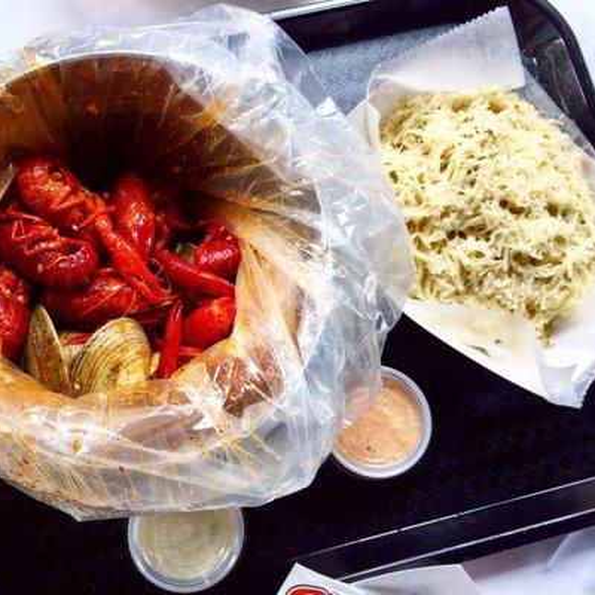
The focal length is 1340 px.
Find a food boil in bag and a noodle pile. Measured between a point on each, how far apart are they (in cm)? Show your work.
Food boil in bag: at (100, 278), depth ≈ 76.2 cm
Noodle pile: at (491, 204), depth ≈ 81.4 cm
Offset in the image plane ≈ 23.7 cm
Depth offset = 81.4 - 76.2 = 5.2 cm
Total distance = sqrt(offset in the image plane^2 + depth offset^2) = sqrt(23.7^2 + 5.2^2) = 24.3 cm
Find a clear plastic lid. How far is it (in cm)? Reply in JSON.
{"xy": [186, 548], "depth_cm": 78.3}
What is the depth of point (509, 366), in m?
0.791
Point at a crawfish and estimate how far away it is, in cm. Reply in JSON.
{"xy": [82, 217], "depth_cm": 76.4}
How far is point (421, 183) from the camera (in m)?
0.829
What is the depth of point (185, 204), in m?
0.802
